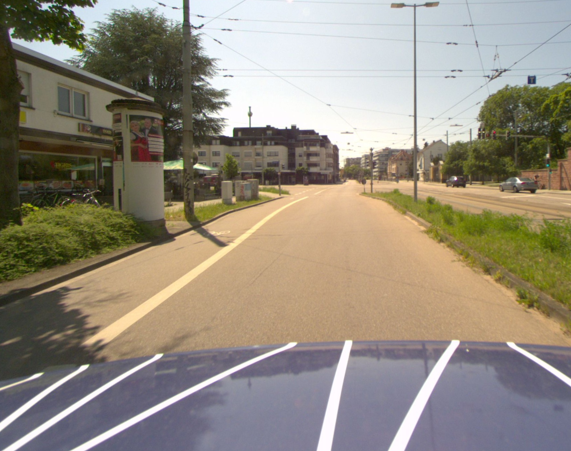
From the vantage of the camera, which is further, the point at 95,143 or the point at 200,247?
the point at 95,143

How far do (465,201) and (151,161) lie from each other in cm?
1848

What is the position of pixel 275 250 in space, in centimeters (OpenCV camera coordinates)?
(-14, 59, 799)

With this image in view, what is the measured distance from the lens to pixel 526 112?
33.4 meters

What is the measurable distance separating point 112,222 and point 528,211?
52.2 ft

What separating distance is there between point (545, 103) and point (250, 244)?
136ft

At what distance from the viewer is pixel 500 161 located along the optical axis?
48.0 metres

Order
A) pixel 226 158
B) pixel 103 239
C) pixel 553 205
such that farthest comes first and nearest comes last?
pixel 226 158
pixel 553 205
pixel 103 239

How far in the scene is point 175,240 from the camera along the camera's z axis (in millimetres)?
10342

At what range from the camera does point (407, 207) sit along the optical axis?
551 inches

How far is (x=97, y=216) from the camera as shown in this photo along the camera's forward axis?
9.15 meters

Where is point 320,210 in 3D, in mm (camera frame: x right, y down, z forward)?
(1982, -804, 16893)

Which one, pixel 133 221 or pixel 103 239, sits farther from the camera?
pixel 133 221

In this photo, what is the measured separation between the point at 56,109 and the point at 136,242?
10987 mm

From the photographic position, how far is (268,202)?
24.2m

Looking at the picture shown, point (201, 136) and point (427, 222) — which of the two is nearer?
point (427, 222)

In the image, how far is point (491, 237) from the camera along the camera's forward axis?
6666mm

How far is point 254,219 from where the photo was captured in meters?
14.9

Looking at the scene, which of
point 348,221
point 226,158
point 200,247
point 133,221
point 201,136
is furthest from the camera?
point 226,158

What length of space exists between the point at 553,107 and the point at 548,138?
12.2 feet

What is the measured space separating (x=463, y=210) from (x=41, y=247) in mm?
15064

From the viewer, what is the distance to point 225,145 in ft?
266

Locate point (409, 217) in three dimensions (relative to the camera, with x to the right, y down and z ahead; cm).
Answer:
(478, -27, 1142)
